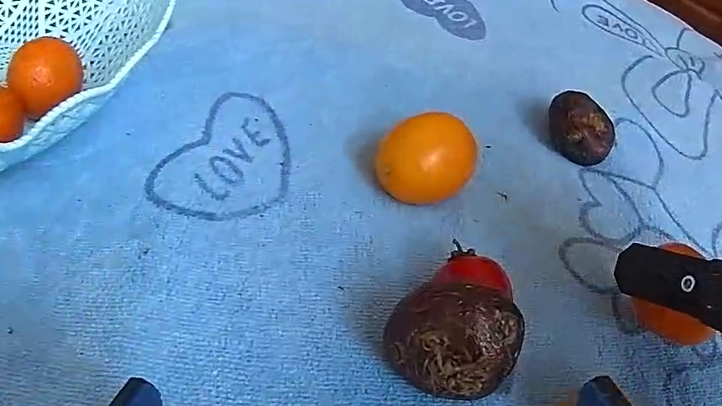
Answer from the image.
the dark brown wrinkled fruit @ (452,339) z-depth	0.142 meters
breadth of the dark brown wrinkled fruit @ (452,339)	0.040 meters
